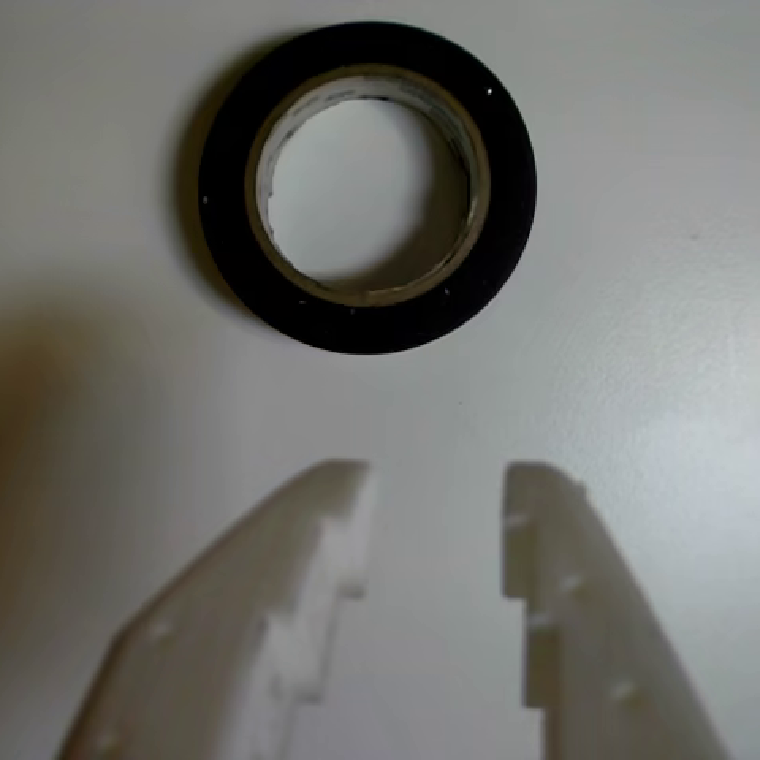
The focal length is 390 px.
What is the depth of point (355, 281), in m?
0.164
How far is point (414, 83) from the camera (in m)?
0.156
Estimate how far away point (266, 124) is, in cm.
15.3
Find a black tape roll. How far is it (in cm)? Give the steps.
Location: (390, 62)
Endpoints: (200, 187), (534, 187)
Size in pixels = 534 - 200 = 334 px
Physical size ≈ 13.2 cm
Depth = focal length * physical size / size in pixels = 390 * 13.2 / 334 = 15.4 cm
